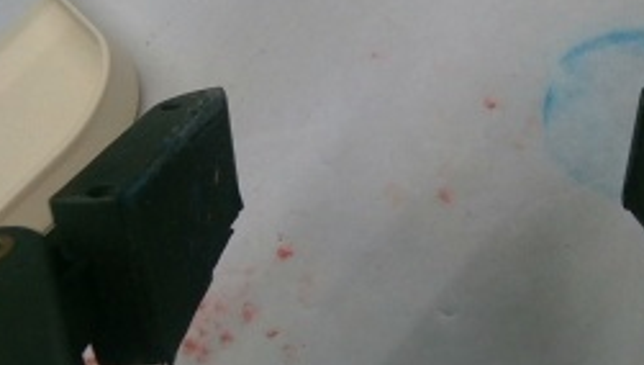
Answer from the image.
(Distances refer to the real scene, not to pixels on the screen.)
distance from the spot at pixel 75,255 to the spot at pixel 422,165 is roughly 0.092 m
distance from the spot at pixel 578,222 to the spot at pixel 565,52 is roughly 0.050 m
distance from the spot at pixel 134,80 to the spot at pixel 609,150 is roughly 0.152 m
The spot at pixel 578,222 appears at a camera distance of 0.126 m.
The camera sees the spot at pixel 565,52 at a depth of 0.145 m.
From the viewpoint of this photo, the spot at pixel 75,255 is 0.080 m away.
In this photo, of the spot at pixel 609,150 and the spot at pixel 134,80, the more distant one is the spot at pixel 134,80.
